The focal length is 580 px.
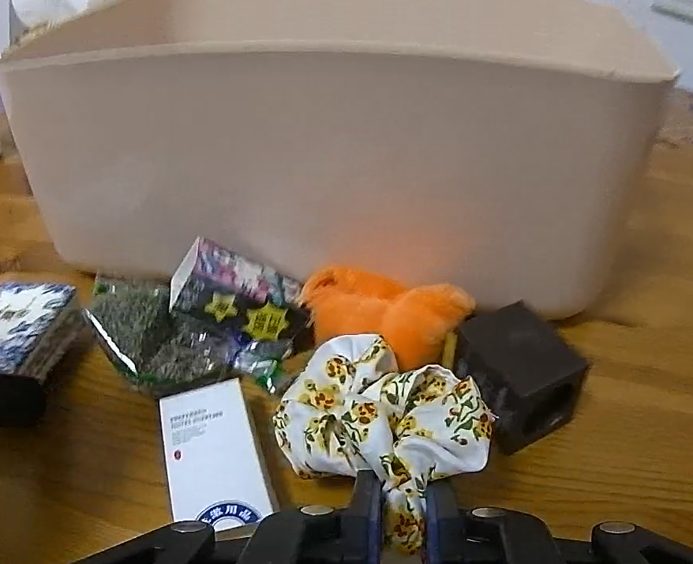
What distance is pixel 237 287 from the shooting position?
0.715ft

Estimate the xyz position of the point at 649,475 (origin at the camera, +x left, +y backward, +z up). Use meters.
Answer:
(-0.111, -0.187, -0.069)

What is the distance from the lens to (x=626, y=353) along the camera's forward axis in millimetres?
239

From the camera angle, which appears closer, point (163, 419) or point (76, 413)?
point (163, 419)

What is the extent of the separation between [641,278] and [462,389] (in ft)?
0.635

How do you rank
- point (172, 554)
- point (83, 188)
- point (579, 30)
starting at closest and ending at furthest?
point (172, 554)
point (83, 188)
point (579, 30)

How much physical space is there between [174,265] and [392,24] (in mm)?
217

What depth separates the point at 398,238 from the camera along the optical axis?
226 millimetres

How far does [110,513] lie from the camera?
0.596 ft

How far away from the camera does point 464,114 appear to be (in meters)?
0.187

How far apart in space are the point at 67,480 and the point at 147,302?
0.076 m

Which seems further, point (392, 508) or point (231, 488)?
point (231, 488)

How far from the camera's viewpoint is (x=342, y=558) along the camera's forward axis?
8.8 centimetres

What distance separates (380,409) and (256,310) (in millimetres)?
95

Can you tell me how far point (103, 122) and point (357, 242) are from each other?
4.50 inches

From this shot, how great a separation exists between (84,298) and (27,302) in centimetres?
4.9

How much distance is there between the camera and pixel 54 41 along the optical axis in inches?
10.86

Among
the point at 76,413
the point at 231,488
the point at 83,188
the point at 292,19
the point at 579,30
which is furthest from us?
the point at 292,19

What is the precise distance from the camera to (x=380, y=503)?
0.376ft

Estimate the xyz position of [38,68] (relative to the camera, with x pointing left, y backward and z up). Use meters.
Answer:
(0.125, -0.205, 0.089)

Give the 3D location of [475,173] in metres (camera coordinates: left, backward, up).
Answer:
(-0.045, -0.202, 0.039)

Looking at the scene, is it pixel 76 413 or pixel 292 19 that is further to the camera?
pixel 292 19

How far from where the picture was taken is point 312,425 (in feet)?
0.509
